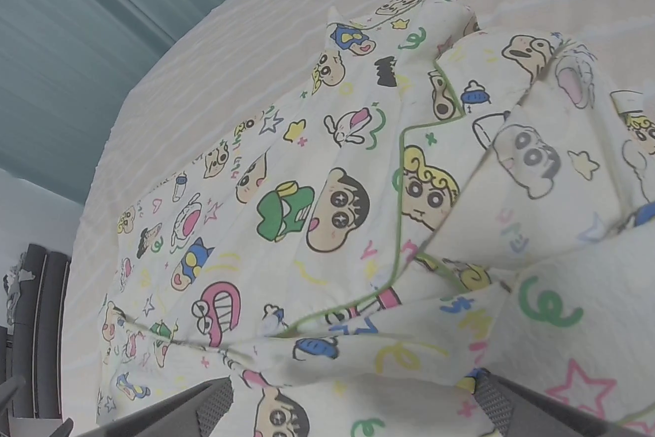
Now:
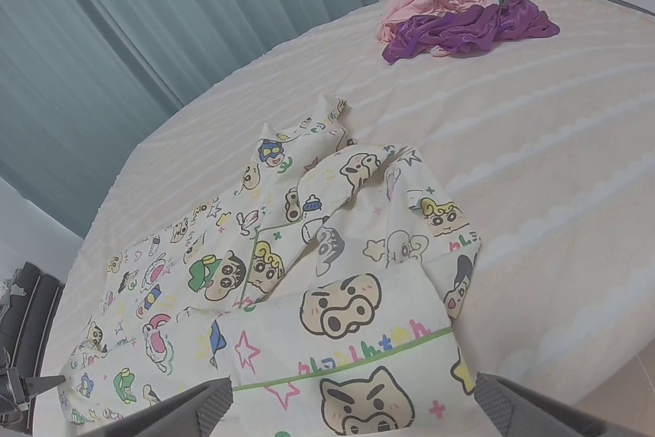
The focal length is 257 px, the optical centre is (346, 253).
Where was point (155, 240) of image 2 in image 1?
[180, 180]
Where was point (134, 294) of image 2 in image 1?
[162, 256]
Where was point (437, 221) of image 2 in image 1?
[640, 136]
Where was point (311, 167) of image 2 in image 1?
[446, 48]
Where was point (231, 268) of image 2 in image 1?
[345, 195]
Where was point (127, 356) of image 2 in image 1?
[172, 346]
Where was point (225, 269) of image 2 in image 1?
[336, 198]
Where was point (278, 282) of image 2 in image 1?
[449, 211]
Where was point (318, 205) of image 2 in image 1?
[484, 96]
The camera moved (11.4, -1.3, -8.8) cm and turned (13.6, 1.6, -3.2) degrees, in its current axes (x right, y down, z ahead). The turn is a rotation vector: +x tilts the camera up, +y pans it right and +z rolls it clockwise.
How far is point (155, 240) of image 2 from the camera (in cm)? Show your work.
In image 1: (180, 180)
Lens distortion: too large to triangulate
Estimated depth ~ 37.6 cm
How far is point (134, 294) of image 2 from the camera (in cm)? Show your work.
In image 1: (162, 256)
Lens distortion: too large to triangulate
Estimated depth ~ 33.2 cm
